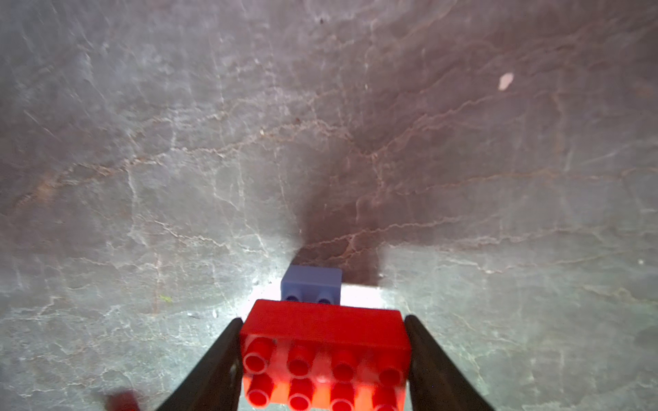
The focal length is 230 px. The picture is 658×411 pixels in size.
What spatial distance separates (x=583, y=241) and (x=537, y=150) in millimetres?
52

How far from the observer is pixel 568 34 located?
0.105 meters

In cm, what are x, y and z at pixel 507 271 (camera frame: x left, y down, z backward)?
(-9.9, 3.6, -12.5)

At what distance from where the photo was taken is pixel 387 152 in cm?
12.2

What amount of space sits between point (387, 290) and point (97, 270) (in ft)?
0.616

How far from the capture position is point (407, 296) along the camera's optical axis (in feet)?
0.437

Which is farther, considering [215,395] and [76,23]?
[76,23]

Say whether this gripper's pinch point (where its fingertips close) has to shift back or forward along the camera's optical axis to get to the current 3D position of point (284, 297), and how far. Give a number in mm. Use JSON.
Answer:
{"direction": "forward", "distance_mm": 24}

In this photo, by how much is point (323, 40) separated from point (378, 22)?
0.028 meters

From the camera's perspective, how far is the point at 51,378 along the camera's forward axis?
17.2cm

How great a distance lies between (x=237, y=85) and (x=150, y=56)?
0.168 feet

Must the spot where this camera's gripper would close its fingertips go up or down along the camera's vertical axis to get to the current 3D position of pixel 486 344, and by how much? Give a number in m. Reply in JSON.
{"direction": "down", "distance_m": 0.027}

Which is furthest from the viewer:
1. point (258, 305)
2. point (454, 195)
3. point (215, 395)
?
point (454, 195)

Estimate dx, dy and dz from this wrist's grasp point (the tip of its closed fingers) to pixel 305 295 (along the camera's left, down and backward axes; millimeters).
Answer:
(10, -6, -21)

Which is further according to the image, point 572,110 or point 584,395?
point 584,395

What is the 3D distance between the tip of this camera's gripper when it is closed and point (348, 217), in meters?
0.056

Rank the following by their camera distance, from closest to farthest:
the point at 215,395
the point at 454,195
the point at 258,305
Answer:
the point at 215,395 → the point at 258,305 → the point at 454,195

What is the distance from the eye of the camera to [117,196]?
0.467 feet

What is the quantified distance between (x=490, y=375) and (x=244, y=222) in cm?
16.8

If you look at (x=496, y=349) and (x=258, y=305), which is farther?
(x=496, y=349)

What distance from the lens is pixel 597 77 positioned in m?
0.107

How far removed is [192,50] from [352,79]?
0.087m

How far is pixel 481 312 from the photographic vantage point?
0.130m

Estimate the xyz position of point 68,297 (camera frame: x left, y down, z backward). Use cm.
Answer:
(17.7, 6.2, -15.9)

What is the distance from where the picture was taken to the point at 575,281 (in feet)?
0.401

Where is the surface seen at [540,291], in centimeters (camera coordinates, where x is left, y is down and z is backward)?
(-11.7, 4.6, -12.5)

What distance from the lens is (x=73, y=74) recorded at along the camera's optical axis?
0.435ft
